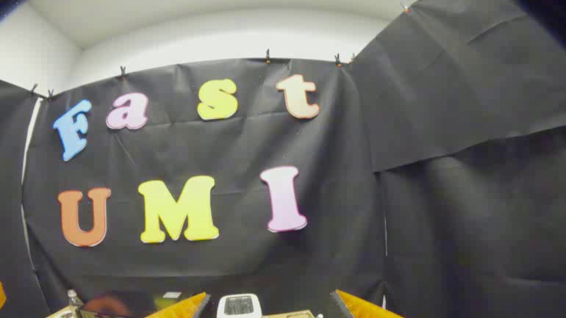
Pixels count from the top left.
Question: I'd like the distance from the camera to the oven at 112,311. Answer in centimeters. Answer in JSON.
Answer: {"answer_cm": 37.0}

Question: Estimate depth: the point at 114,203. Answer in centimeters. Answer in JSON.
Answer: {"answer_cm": 83.8}

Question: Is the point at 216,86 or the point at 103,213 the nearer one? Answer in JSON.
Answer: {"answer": "point at 103,213"}

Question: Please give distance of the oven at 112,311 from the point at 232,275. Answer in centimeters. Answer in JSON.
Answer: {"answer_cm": 53.5}

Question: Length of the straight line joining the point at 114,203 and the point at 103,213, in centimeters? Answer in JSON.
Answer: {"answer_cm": 7.9}

